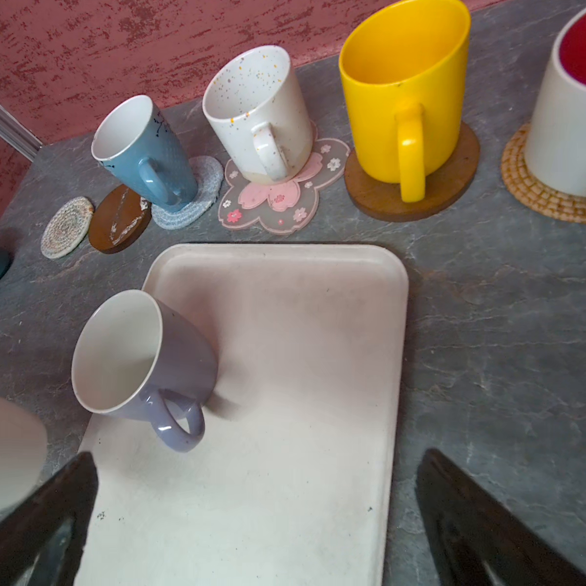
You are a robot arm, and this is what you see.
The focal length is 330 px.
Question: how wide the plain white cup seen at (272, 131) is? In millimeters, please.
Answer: It measures about 86 mm.

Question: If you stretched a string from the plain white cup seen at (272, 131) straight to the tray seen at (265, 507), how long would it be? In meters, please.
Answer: Somewhere around 0.284 m.

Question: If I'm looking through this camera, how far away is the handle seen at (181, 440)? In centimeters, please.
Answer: Around 21.8 cm.

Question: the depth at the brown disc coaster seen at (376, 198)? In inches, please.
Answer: 11.6 in.

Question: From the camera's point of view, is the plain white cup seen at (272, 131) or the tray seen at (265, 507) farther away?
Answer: the plain white cup

